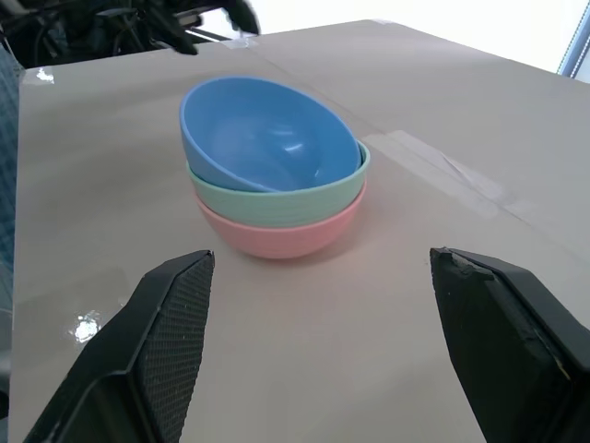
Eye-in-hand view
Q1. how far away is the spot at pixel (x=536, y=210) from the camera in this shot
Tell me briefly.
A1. Estimated at 34.6 cm.

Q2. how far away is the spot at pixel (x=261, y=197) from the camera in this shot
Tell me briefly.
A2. Estimated at 22.5 cm.

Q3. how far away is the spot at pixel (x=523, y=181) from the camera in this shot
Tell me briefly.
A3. Estimated at 38.4 cm.

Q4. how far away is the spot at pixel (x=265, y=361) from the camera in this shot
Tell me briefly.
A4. Estimated at 22.7 cm.

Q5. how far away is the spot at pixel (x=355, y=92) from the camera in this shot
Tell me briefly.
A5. Estimated at 55.2 cm.

